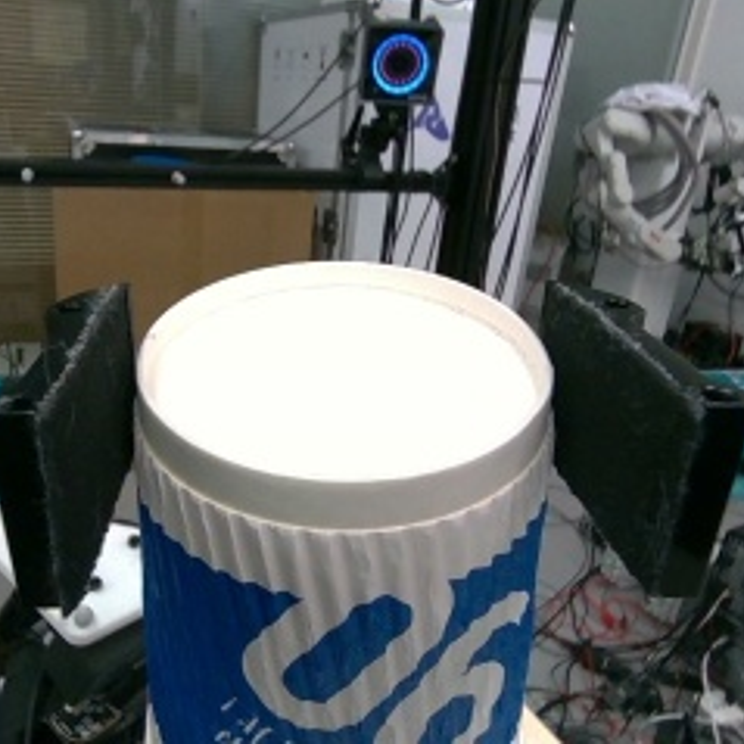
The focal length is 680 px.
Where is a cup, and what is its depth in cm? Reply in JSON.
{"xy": [340, 617], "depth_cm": 8.0}
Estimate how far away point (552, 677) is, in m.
1.51
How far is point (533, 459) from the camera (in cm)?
8.8
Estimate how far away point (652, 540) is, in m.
0.08
